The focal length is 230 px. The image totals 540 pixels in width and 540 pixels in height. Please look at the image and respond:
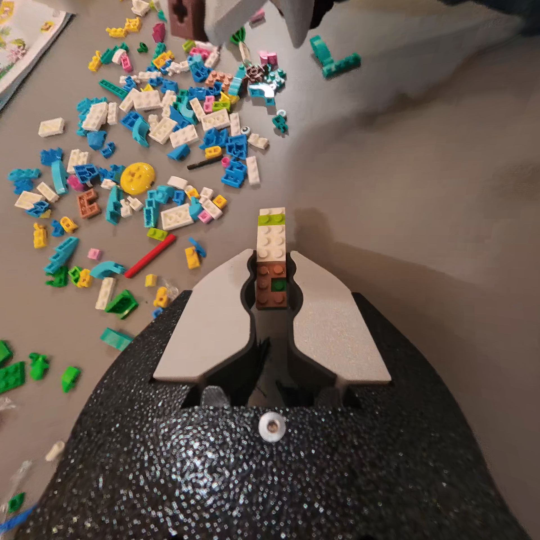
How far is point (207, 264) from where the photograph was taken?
0.169 meters

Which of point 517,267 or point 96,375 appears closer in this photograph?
point 517,267

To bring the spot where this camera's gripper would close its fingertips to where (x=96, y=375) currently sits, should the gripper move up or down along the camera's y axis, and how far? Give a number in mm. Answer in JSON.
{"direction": "down", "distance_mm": 83}

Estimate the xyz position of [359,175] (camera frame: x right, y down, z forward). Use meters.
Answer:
(0.067, -0.071, 0.170)

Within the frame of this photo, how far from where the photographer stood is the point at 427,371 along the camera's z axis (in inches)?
2.57

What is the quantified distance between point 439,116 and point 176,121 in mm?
217

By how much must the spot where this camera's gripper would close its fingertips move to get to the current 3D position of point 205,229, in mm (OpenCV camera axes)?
(-51, -23, 33)

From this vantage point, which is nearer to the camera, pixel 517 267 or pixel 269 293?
pixel 269 293

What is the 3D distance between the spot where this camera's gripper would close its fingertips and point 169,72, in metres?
0.231

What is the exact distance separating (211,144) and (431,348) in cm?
21.9

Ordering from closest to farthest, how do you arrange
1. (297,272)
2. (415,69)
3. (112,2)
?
1. (297,272)
2. (415,69)
3. (112,2)

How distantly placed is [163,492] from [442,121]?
0.816ft

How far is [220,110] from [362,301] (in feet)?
0.686

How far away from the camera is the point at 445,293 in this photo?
0.459 ft

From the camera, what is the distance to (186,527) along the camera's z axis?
37 mm

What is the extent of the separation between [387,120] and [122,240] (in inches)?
9.18

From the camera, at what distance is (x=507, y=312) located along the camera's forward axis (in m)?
0.132

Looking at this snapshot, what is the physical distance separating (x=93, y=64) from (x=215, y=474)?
1.235 ft

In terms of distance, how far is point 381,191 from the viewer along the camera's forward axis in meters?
0.164

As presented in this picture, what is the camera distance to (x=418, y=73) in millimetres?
185

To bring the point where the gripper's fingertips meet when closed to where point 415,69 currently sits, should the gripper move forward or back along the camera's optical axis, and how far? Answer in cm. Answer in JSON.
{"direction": "forward", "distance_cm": 4.3}

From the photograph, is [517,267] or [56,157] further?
[56,157]

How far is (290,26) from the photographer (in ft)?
0.321

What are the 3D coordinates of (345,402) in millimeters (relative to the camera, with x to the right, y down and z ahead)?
(21, 37, 64)

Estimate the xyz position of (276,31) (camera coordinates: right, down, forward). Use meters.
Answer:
(0.007, -0.235, 0.223)

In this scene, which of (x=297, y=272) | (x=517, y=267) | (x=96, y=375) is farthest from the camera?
(x=96, y=375)

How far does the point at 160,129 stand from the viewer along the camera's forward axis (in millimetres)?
205
